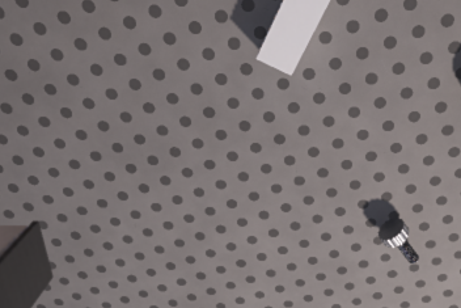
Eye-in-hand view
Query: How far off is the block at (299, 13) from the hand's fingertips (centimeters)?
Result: approx 26.4cm
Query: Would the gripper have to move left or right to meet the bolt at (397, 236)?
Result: Right, as far as I can tell.
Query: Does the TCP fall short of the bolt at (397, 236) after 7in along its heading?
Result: yes
